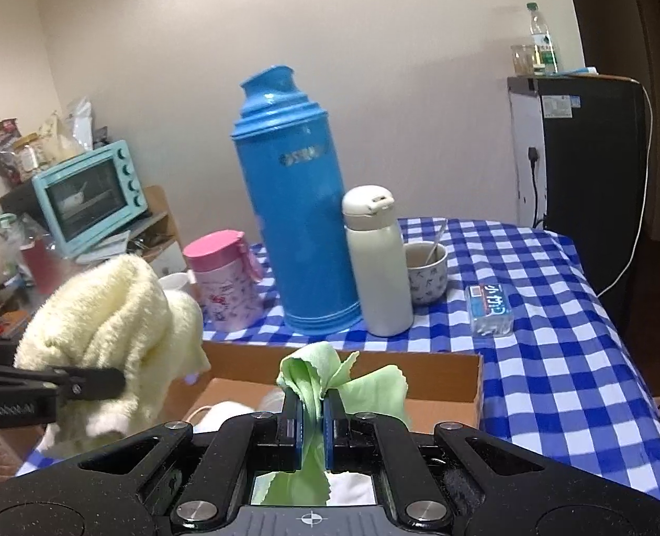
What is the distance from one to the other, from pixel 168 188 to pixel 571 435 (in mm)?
1404

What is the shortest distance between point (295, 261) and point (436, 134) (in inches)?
30.79

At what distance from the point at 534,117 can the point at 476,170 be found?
332 mm

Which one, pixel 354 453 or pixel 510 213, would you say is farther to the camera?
pixel 510 213

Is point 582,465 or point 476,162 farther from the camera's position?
point 476,162

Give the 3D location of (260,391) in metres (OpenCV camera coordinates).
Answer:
(-0.081, 0.145, 0.441)

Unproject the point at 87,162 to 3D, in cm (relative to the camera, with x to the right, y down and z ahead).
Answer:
(-78.2, -36.6, 107.2)

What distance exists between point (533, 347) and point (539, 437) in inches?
5.37

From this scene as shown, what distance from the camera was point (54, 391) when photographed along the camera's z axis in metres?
0.141

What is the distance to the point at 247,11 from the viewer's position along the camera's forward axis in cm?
101.2

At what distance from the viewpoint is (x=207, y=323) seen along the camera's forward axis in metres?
0.628

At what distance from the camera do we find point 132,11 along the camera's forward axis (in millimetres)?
1053

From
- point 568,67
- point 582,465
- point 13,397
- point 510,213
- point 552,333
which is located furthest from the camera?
point 510,213

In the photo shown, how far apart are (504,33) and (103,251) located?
1.346 metres

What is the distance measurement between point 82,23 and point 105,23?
0.138 m

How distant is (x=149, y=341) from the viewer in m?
0.214

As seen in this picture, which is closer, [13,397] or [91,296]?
[13,397]

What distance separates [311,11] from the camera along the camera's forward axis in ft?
3.226

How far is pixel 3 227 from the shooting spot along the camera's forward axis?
3.010 ft

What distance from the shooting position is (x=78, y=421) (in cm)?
17.9

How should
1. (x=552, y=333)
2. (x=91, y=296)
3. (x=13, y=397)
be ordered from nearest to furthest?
(x=13, y=397), (x=91, y=296), (x=552, y=333)

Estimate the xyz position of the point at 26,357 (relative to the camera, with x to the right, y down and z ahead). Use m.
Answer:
(-0.175, 0.048, 0.171)

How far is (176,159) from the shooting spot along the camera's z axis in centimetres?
128.3
